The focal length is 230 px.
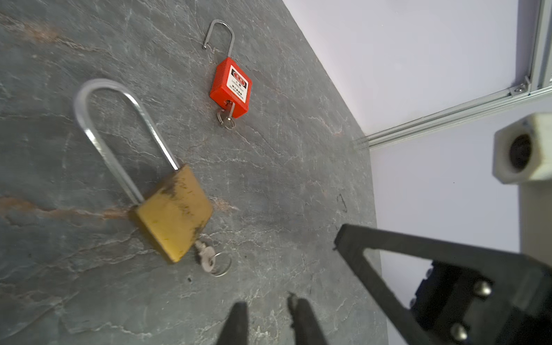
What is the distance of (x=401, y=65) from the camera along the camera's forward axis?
0.599 m

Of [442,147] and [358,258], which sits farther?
[442,147]

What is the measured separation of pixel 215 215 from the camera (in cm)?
21.6

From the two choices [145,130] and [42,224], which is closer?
[42,224]

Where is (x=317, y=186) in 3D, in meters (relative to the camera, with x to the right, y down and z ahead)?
(0.070, 0.022, 0.402)

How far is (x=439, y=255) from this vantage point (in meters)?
0.112

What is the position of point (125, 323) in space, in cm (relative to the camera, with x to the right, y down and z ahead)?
(-9.5, 8.9, 14.0)

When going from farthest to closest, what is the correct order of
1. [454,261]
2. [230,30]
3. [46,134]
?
[230,30], [46,134], [454,261]

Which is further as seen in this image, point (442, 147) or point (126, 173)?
point (442, 147)

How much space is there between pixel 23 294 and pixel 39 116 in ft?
0.297

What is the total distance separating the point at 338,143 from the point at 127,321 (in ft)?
1.580

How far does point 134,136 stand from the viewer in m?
0.173

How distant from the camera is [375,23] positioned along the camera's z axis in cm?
52.1

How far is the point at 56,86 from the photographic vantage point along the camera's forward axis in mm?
141

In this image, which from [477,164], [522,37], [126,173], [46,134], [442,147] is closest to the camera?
[46,134]

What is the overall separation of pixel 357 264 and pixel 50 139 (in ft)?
0.618

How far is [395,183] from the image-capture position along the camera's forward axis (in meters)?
0.709

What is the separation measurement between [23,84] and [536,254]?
29.6cm

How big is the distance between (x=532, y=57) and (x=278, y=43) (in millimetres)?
569

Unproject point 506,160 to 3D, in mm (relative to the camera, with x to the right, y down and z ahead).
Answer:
(132, -6, 140)

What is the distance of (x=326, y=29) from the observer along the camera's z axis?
1.744ft

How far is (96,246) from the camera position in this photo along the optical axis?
0.138 meters

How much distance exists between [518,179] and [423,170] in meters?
0.627
